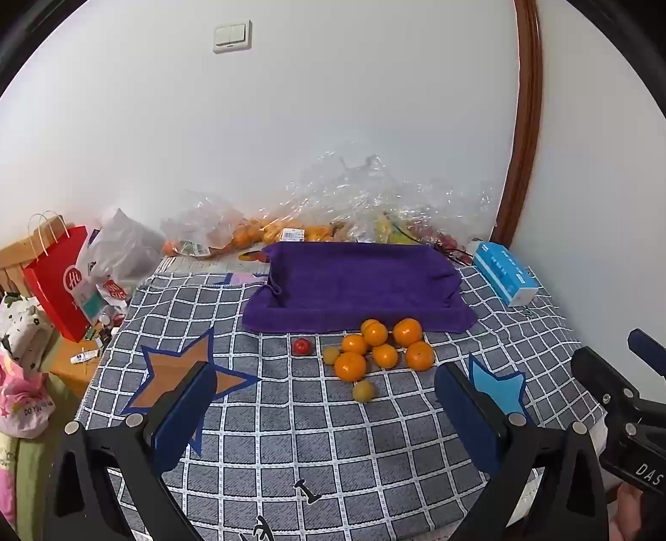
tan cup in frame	False
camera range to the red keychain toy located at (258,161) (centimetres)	No red keychain toy visible
checked cloth in view	True
the spot at (304,269)–the spot at (209,135) distance (centimetres)	40
pixel of the small red fruit	(301,345)
Distance (the blue tissue box located at (505,270), the spot at (523,406)) (centimetres)	29
the spot at (135,212) distance from viewpoint (centimetres)	57
